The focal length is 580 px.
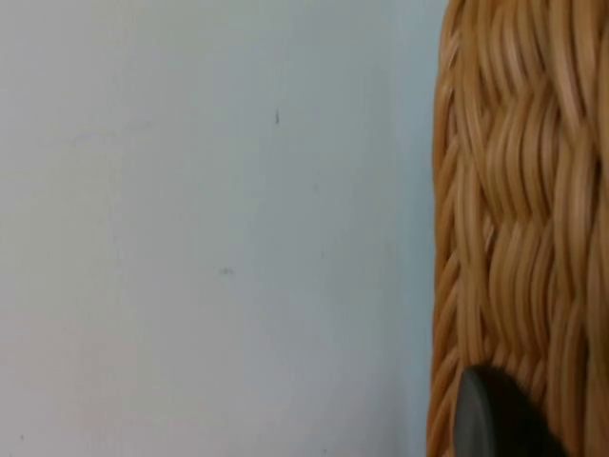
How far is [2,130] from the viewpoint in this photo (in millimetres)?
210

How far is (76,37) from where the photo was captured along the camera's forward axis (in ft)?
0.728

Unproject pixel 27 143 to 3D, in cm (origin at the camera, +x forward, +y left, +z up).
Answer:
(21.2, 10.1, 3.4)

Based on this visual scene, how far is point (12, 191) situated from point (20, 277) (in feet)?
0.099

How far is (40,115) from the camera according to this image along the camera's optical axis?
215mm

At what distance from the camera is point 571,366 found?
0.317ft

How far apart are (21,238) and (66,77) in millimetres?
62

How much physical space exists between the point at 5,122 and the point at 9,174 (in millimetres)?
19

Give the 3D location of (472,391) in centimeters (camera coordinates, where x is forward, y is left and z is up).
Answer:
(10.7, -3.0, -2.8)

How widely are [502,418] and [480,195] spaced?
0.182 ft

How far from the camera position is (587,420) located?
9.5 centimetres

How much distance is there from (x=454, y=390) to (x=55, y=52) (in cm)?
18.5

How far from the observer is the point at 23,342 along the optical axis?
8.11 inches

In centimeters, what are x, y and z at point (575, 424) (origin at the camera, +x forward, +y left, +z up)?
(9.7, -4.4, -3.0)

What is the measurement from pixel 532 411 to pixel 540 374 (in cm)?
1.8

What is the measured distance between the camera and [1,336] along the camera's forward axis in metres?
0.204

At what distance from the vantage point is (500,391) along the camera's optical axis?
0.334 feet

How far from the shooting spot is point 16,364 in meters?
0.205
